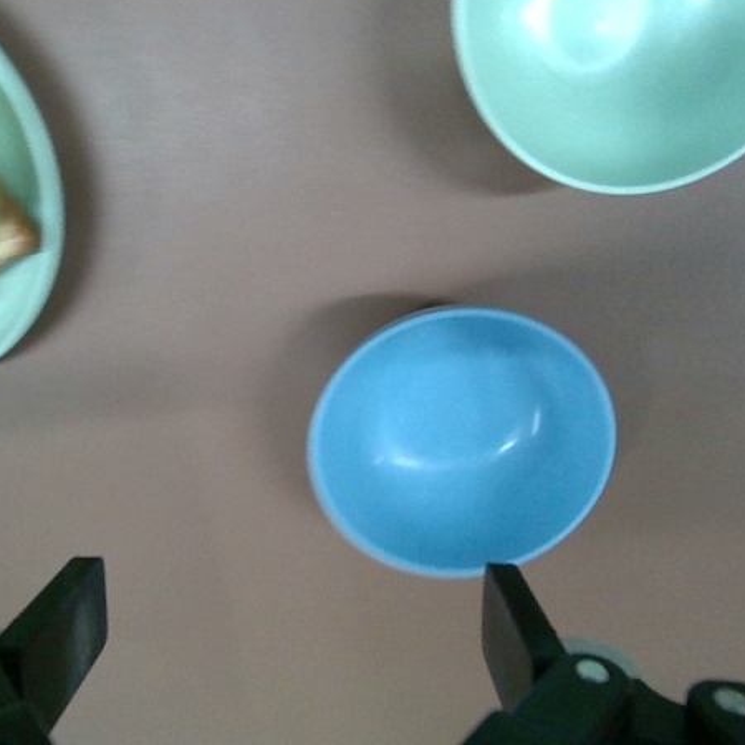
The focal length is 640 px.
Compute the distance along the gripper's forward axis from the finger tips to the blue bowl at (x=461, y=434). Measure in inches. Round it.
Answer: 7in.
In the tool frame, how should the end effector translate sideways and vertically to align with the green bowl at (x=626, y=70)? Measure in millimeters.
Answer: Right: 132mm; up: 172mm.
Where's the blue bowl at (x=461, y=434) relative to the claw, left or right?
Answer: Right.
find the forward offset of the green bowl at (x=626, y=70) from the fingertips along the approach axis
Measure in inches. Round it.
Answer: 5in.
